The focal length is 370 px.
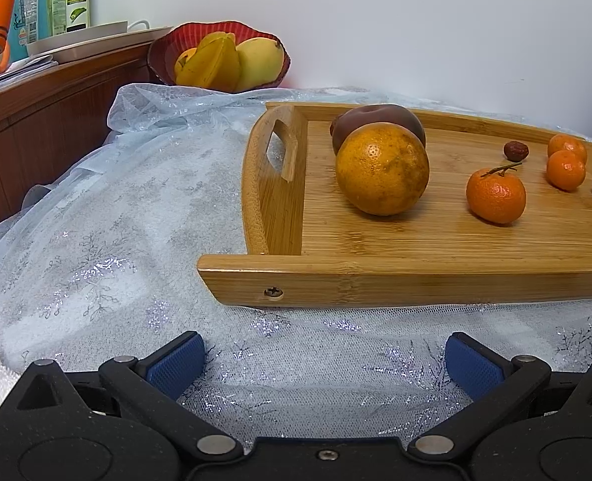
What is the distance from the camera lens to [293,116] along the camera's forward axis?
1.063 ft

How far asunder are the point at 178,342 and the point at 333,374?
2.43 inches

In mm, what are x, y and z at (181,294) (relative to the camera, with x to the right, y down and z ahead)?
(-57, 27, 179)

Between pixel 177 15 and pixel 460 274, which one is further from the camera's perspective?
pixel 177 15

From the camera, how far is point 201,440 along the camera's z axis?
61 mm

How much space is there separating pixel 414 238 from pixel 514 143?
7.52 inches

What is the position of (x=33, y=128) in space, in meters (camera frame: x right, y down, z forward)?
(-0.276, -0.116, 0.303)

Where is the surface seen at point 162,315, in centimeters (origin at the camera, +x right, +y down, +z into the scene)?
(-6.5, 3.5, 16.8)

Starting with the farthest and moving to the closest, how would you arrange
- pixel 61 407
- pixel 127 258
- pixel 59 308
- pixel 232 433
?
1. pixel 127 258
2. pixel 59 308
3. pixel 232 433
4. pixel 61 407

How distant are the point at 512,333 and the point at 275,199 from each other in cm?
14.1

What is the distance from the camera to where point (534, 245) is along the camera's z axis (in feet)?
0.641

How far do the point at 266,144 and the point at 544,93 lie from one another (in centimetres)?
69.8

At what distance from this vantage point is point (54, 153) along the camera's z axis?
0.344 metres

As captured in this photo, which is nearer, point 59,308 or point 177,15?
point 59,308

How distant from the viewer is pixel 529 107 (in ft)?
2.072

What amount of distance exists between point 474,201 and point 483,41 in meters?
0.571

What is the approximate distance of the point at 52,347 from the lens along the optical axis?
0.152m

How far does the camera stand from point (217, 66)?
44.2cm

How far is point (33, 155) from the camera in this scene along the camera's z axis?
0.311 metres

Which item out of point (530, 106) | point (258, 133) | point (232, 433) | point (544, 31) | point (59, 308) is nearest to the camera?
point (232, 433)

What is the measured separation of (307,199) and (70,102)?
1.075 ft

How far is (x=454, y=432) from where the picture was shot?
6.0 cm

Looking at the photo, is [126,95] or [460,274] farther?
[126,95]
